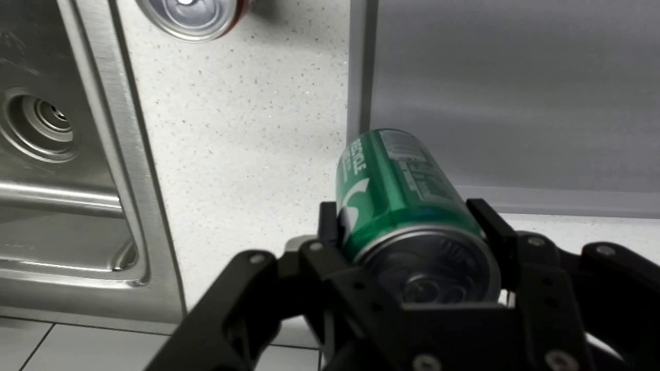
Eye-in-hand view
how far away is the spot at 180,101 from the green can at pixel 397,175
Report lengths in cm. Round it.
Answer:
Estimated: 26 cm.
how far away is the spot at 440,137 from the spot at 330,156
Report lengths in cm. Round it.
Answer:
Estimated: 10 cm.
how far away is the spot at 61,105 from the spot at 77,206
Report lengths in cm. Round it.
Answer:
Estimated: 15 cm.
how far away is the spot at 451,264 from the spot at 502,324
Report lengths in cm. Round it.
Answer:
Estimated: 4 cm.
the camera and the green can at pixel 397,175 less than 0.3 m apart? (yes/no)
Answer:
yes
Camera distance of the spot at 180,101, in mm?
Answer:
Maybe 340 mm.
